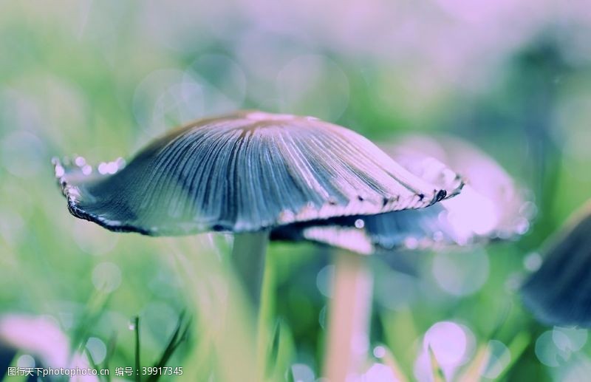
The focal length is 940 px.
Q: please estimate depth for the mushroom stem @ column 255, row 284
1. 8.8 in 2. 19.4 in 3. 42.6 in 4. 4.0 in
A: 4
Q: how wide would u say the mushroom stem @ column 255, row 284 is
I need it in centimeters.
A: 0.3 cm
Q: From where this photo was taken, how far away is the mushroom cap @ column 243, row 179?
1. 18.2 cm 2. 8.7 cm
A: 2
